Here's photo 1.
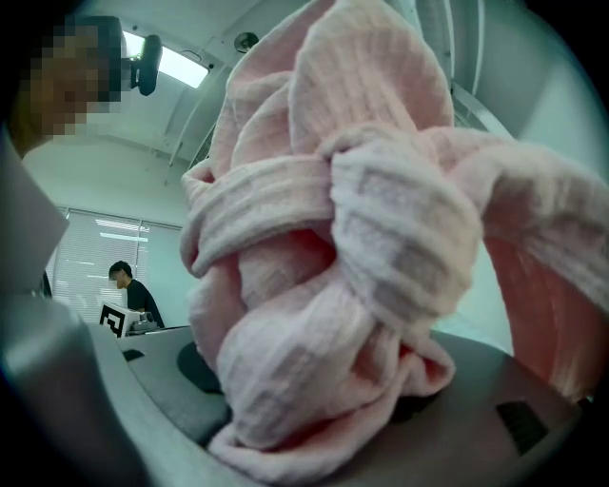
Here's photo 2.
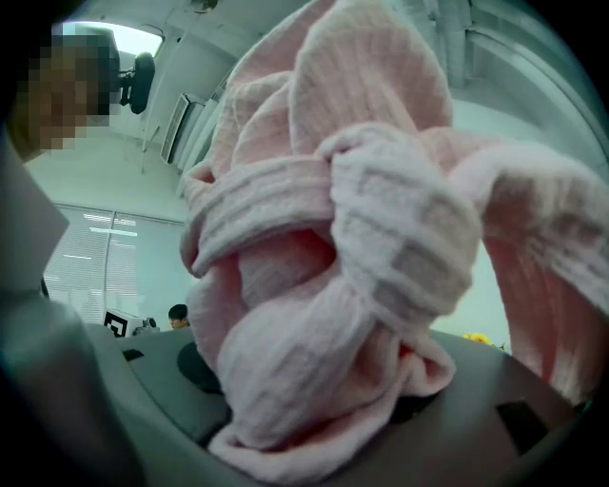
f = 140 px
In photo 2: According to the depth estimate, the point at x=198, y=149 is 122cm from the camera.
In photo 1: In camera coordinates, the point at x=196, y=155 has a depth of 122cm.
